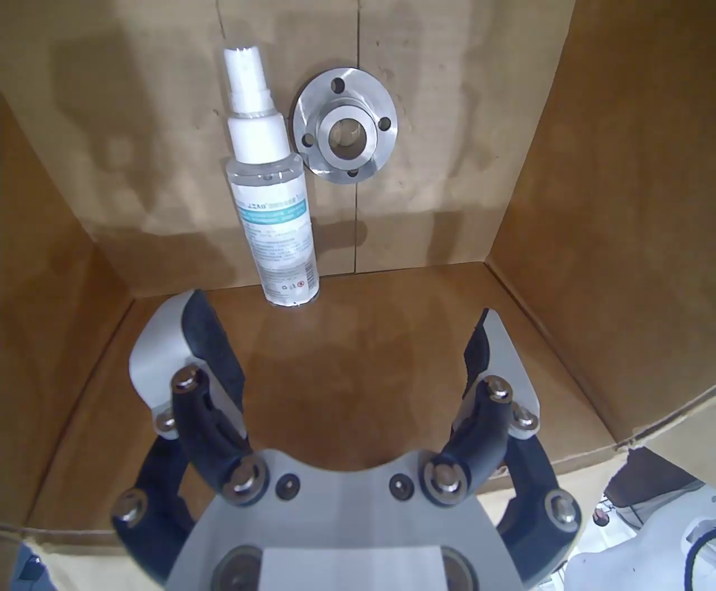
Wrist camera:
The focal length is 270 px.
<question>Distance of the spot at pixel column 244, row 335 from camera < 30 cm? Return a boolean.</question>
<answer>true</answer>
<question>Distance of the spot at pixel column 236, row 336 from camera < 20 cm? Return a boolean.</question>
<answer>true</answer>
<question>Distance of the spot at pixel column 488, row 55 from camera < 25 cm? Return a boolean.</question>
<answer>true</answer>
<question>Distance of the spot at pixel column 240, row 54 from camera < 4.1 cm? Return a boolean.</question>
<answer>false</answer>
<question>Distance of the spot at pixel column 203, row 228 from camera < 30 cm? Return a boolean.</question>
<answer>true</answer>
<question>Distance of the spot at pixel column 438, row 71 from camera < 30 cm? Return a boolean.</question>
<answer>true</answer>
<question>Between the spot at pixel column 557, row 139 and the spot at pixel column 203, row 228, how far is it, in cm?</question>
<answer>21.3 cm</answer>
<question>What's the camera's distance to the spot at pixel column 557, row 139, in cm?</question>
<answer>14.1 cm</answer>
